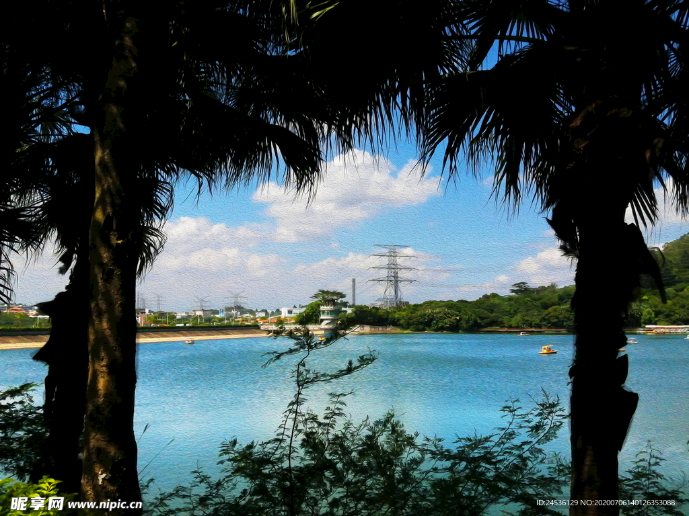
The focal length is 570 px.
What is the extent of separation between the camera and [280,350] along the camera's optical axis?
3131 millimetres

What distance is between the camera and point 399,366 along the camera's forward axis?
1223cm

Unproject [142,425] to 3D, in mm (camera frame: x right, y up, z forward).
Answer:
(-2405, -1996, 6816)

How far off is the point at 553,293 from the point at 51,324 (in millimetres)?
8872

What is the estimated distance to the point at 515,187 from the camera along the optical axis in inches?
132

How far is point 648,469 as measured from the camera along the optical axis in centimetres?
341

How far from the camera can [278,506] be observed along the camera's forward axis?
2.97m

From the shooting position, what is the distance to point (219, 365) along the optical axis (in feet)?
46.7

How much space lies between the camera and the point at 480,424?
707 cm

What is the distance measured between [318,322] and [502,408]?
48.7 inches

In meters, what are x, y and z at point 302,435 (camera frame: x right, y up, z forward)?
(-0.24, -1.00, 3.21)

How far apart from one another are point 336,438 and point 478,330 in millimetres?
7916

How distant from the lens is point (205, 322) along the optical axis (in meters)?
23.7

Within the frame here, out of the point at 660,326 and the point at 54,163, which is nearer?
the point at 54,163

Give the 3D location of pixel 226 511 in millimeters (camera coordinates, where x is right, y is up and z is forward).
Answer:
(-629, -1352, 3051)

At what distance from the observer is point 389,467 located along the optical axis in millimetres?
3168

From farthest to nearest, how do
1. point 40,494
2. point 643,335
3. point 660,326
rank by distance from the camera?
point 643,335, point 660,326, point 40,494

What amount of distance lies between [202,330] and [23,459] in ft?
62.1

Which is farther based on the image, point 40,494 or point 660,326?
point 660,326

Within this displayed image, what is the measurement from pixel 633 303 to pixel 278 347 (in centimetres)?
184

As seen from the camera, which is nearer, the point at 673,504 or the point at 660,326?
the point at 673,504

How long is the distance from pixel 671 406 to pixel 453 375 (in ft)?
13.9

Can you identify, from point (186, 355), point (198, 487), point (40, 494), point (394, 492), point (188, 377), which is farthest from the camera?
point (186, 355)
